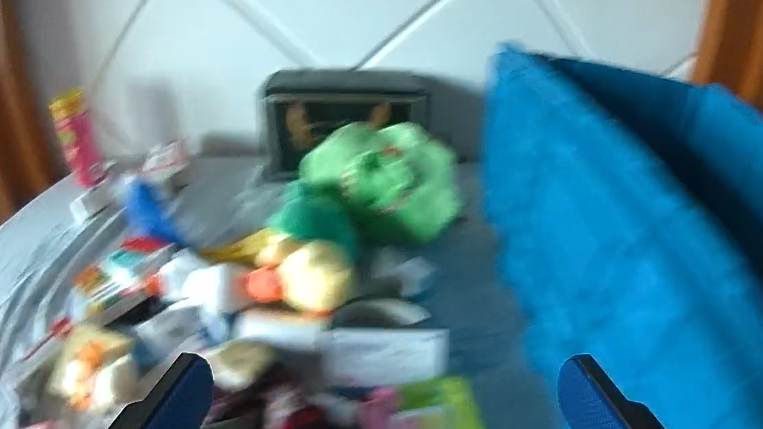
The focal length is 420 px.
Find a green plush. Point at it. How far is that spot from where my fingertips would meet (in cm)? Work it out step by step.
Where the fingertips would meet: pixel (386, 344), depth ~ 13.1 cm
Green plush: pixel (393, 176), depth ~ 57.4 cm
Forward = object depth - fingertip depth = 57.4 - 13.1 = 44.3 cm
Right of the fingertips ~ 0.8 cm
Down from the fingertips ~ -11.4 cm
Total distance = sqrt(forward**2 + right**2 + down**2) = sqrt(44.3**2 + 0.8**2 + (-11.4)**2) = 45.8 cm
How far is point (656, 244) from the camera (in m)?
0.211
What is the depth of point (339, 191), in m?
0.585
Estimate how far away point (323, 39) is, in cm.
72.1
